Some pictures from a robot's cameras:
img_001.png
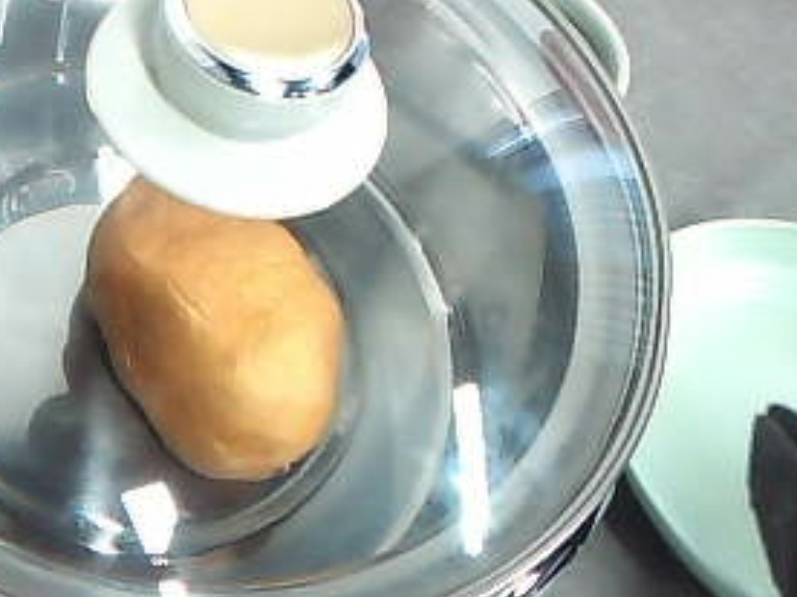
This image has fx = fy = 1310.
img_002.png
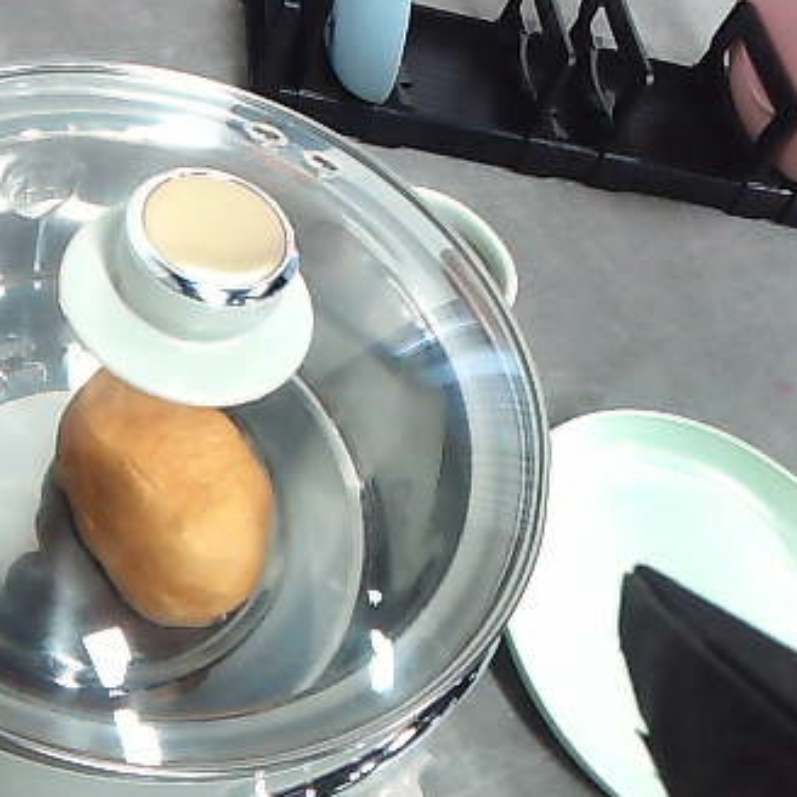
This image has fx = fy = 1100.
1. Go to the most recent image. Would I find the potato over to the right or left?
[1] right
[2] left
[2]
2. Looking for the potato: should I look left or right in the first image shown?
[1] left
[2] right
[1]
